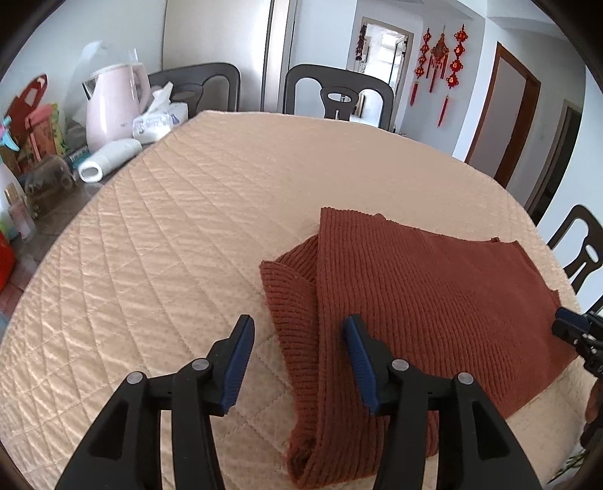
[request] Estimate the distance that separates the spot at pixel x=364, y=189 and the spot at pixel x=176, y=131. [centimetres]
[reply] 41.1
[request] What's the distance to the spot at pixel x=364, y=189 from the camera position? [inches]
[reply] 11.0
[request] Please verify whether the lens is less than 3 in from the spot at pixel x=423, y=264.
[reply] No.
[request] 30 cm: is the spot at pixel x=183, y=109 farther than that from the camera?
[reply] Yes.
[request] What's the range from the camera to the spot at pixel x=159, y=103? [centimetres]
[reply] 34.7
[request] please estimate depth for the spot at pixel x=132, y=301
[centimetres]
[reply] 13.4
